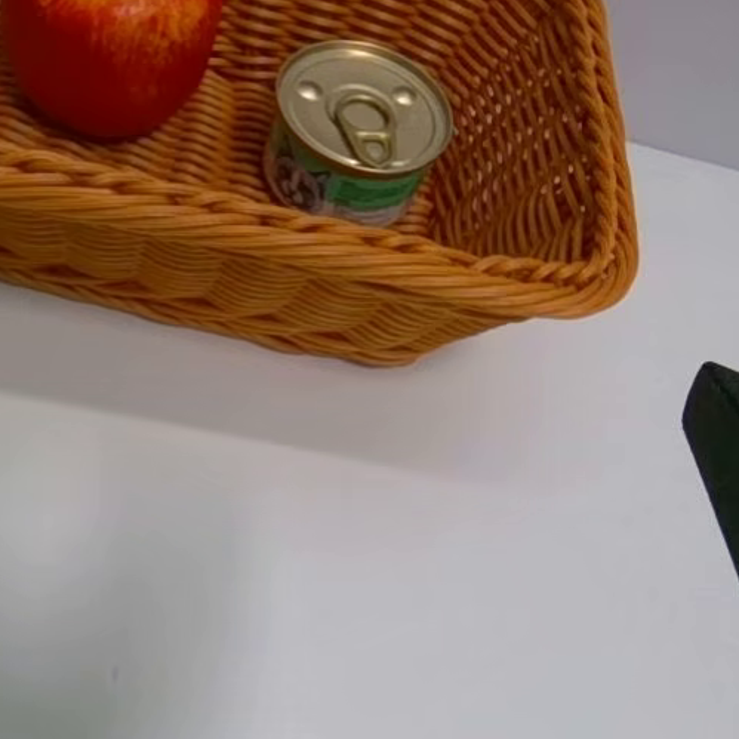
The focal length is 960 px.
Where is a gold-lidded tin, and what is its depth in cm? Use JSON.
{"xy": [363, 125], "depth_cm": 35.1}
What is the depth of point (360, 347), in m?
0.336
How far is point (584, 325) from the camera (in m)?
0.392
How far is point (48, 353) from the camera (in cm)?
32.8
